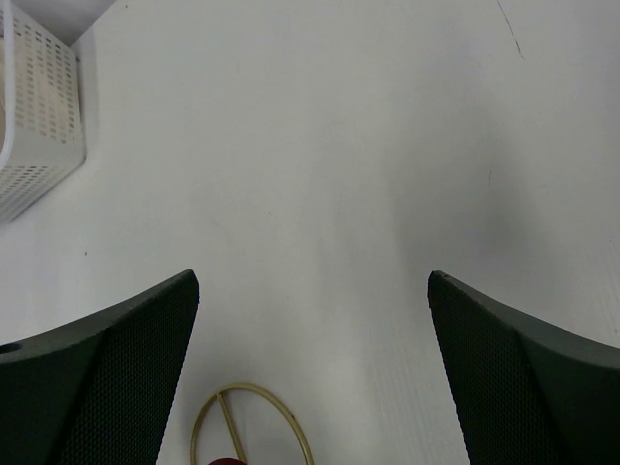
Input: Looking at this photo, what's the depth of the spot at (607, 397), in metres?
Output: 0.057
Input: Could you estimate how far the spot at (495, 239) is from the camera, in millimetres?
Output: 242
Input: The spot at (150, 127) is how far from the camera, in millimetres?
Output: 471
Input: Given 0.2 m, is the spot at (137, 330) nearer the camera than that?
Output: yes
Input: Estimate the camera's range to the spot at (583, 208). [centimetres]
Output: 21.7
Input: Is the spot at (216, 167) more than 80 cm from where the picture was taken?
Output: no
